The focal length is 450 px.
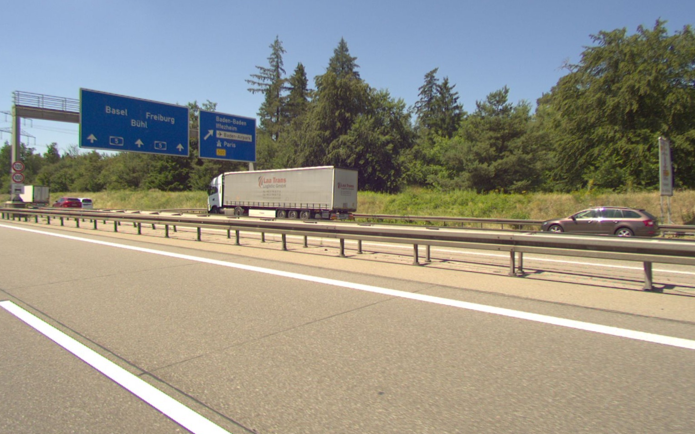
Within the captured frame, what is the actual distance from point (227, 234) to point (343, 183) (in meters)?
15.9

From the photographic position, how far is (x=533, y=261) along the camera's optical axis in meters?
10.8

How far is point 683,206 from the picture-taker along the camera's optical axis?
2480 centimetres

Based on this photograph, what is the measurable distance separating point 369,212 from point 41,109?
25007 millimetres

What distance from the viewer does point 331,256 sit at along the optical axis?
10861 millimetres

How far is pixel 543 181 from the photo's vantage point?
39.2 metres

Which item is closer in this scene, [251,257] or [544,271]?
[544,271]

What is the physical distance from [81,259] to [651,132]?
40.8 m

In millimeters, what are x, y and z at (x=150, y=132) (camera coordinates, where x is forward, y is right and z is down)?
(38039, -16949, -7057)

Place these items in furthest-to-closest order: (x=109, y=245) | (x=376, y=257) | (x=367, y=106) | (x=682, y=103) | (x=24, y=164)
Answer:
(x=367, y=106), (x=682, y=103), (x=24, y=164), (x=109, y=245), (x=376, y=257)

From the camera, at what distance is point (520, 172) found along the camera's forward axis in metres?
39.5

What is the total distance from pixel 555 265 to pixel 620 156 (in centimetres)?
3194

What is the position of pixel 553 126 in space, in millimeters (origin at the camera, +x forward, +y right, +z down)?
(45554, 20290, -8712)

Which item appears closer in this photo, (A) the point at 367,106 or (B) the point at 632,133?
(B) the point at 632,133

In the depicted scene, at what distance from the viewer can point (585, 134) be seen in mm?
41444

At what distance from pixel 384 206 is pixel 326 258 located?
2747 cm

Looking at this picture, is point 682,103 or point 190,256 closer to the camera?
point 190,256

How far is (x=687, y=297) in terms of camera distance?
659cm

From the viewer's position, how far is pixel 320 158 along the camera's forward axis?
188ft

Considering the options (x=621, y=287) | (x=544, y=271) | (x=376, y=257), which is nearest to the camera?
(x=621, y=287)

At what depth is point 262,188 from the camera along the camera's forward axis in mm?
36421

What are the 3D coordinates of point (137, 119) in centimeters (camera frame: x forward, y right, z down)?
(3717, -1767, -801)

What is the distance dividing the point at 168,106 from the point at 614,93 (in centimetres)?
3804
